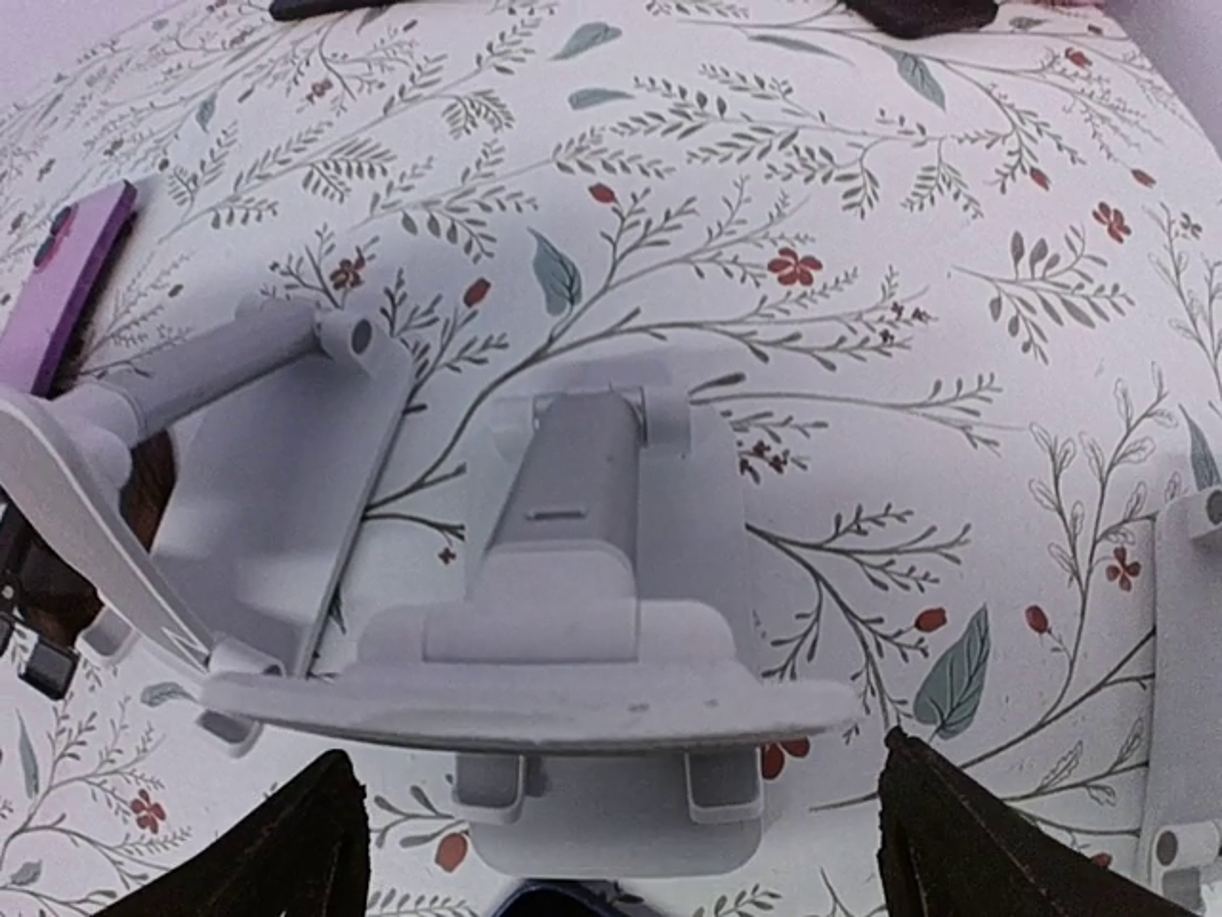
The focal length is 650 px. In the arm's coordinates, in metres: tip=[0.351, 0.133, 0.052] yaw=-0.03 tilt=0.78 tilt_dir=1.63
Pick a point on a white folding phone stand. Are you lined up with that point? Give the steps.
White folding phone stand: at (604, 711)
Going straight down, the gripper lands at: (639, 756)
Offset right in the image ≈ 0.002 m
Offset up in the image ≈ 0.015 m
Image right, in the arm's axes = (cos(yaw), sin(yaw)) = (cos(-0.03), sin(-0.03)) = (1.000, -0.030)
Image up, in the arm's axes = (-sin(yaw), cos(yaw)) = (0.030, 1.000)
Move = offset right · image right + offset up · image up = 0.002 · (1.000, -0.030) + 0.015 · (0.030, 1.000) = (0.002, 0.015) m
Target = tip + move = (0.351, 0.133) + (0.002, 0.015) = (0.353, 0.148) m
Length of the move = √(0.002² + 0.015²) = 0.015 m
Lined up (within 0.02 m)? 0.015 < 0.02, so yes
